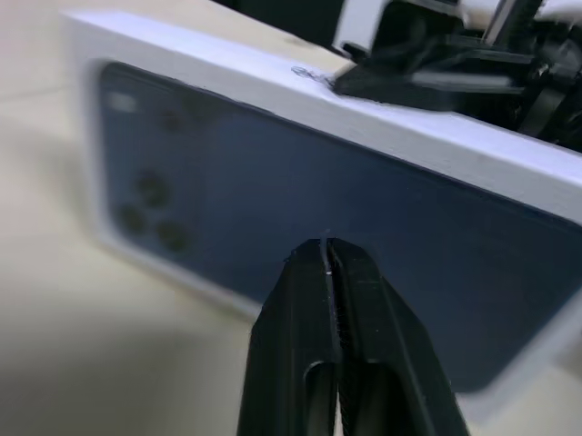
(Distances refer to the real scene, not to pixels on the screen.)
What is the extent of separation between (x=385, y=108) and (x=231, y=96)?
0.042m

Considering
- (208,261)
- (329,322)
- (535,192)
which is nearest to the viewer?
(329,322)

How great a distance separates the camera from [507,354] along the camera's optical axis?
0.111 m

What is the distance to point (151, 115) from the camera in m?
0.109

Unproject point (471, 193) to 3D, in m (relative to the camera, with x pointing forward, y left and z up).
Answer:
(0.093, -0.047, 0.007)

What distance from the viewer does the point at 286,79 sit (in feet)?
0.316

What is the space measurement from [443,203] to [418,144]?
0.017 metres

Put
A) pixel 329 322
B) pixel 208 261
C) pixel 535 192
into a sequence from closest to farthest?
pixel 329 322 → pixel 535 192 → pixel 208 261

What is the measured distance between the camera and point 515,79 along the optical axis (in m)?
0.110

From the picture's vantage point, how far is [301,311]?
64 millimetres

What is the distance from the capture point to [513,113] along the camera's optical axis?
115 millimetres

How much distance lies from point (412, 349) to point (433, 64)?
3.23 inches

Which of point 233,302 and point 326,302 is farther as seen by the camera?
point 233,302

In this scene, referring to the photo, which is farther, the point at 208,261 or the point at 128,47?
the point at 208,261

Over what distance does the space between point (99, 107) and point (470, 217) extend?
11.6 cm

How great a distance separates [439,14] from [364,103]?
90 millimetres

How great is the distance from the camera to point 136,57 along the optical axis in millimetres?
102

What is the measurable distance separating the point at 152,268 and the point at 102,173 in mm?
43

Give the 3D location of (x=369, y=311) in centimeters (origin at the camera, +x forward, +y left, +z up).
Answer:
(6.4, -1.4, -1.6)

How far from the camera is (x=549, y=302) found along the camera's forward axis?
99 mm

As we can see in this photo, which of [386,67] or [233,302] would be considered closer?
[386,67]

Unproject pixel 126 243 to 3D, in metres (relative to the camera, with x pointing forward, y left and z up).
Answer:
(0.147, 0.068, -0.010)

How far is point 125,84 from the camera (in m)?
0.107
